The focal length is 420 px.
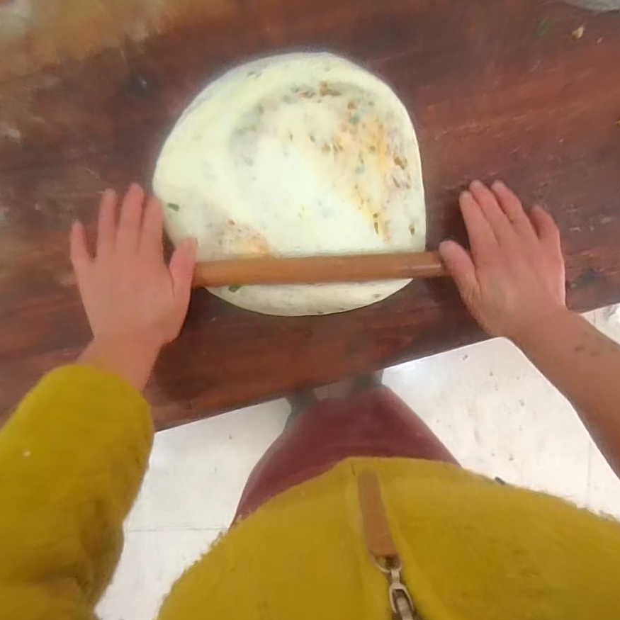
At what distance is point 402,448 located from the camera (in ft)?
2.13

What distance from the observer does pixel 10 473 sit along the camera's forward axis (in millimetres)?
262

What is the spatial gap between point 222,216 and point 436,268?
226 millimetres

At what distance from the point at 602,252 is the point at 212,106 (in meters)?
0.44

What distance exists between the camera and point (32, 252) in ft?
1.51

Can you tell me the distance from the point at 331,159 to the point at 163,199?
0.18 m

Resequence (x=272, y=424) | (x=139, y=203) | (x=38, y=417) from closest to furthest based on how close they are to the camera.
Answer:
(x=38, y=417) → (x=139, y=203) → (x=272, y=424)

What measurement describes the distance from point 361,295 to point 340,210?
91 mm

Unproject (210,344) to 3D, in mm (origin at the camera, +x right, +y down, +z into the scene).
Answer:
(-109, 38, 453)

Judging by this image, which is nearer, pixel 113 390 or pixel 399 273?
pixel 113 390

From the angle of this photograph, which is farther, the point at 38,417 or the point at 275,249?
the point at 275,249

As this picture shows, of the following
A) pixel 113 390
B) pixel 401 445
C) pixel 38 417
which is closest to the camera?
pixel 38 417

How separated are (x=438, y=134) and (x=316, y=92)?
136 millimetres

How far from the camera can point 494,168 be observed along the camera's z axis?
456 mm

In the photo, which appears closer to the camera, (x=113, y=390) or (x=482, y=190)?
(x=113, y=390)

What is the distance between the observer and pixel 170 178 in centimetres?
43.7

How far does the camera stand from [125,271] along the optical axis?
0.40 metres

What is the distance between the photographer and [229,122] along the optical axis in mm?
435

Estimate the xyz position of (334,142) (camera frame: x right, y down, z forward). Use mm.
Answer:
(24, -170, 438)

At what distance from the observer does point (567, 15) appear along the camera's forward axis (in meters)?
0.45

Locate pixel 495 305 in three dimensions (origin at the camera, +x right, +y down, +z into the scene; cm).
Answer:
(16.9, -0.4, 38.7)

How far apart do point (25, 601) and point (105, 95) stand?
457mm

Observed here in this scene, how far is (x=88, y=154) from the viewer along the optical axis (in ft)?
1.49
